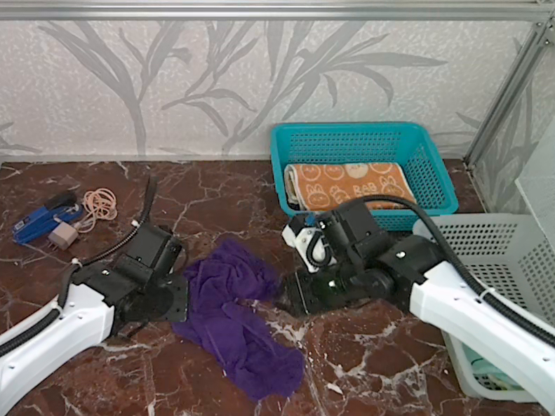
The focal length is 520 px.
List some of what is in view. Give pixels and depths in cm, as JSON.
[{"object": "beige rubber bands", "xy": [99, 203], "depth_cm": 114.8}]
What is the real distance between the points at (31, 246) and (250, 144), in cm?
56.1
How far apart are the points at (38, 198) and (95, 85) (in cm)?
28.5
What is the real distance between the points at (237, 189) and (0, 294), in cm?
55.4
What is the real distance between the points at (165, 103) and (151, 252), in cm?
58.4
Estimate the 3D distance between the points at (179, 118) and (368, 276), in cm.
71.4
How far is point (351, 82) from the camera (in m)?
1.136
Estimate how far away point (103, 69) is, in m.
1.099
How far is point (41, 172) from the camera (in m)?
1.238
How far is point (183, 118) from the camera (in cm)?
120.6
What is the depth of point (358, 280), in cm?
62.6
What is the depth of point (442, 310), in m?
0.550
